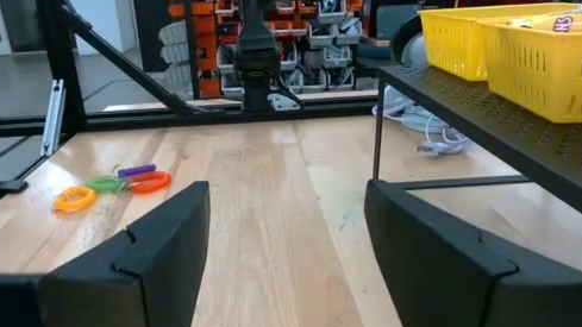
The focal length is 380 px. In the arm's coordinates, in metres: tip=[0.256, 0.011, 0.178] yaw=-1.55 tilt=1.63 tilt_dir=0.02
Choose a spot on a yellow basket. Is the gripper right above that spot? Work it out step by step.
Yellow basket: at (548, 64)
Going straight down, the gripper lands: below the image
Error right in the image ≈ 0.171 m
Error up in the image ≈ 0.132 m
Image right, in the arm's axes = (cos(yaw), sin(yaw)) = (cos(-1.55), sin(-1.55)) = (0.021, -1.000)
Image up, in the arm's axes = (-sin(yaw), cos(yaw)) = (1.000, 0.021)
Move = error right · image right + error up · image up = 0.171 · (0.021, -1.000) + 0.132 · (1.000, 0.021) = (0.136, -0.168) m
Target = tip + move = (0.256, 0.011) + (0.136, -0.168) = (0.392, -0.157) m
Length of the move = √(0.136² + (-0.168)²) = 0.216 m
Lined up (within 0.02 m)? 0.216 ≥ 0.02, so no
